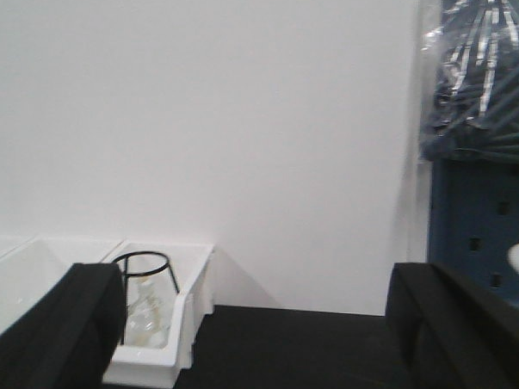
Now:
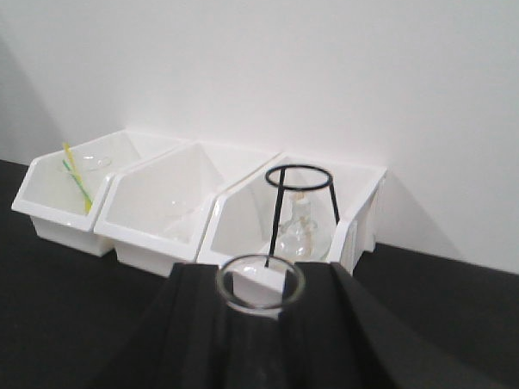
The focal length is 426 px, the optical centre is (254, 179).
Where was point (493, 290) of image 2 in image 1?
[302, 328]
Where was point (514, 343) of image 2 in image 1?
[315, 367]
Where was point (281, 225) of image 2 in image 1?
[129, 305]
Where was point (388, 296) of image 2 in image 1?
[225, 350]
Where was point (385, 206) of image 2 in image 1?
[218, 273]
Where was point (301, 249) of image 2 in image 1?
[150, 323]
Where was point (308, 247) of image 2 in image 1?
[156, 321]
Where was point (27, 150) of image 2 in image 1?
out of view
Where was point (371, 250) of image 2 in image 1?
[211, 312]
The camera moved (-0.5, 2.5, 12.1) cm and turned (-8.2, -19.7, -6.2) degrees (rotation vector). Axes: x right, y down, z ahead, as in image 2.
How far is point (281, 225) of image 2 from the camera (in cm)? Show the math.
Same point in image 1: (129, 305)
Lens distortion: small
With the camera's turn undone = (129, 305) rotated by (8.2, 19.7, 6.2) degrees = (272, 231)
Disparity in x = 272 - 281 = -9 px, too small to triangulate
Estimated depth ≈ 52.2 cm
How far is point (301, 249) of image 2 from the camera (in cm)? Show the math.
Same point in image 1: (150, 323)
Lens distortion: small
With the camera's turn undone = (150, 323) rotated by (8.2, 19.7, 6.2) degrees = (289, 251)
Disparity in x = 289 - 301 = -12 px
Pixels from centre = 289 - 254 = 35 px
Depth = (focal length × move right - pixels from centre × move ahead) / disparity = (426 × (-0.5) - 35 × 12.1) / (-12) = (-213 - 423.5) / (-12) = -636.5 / (-12) = 53.0 cm
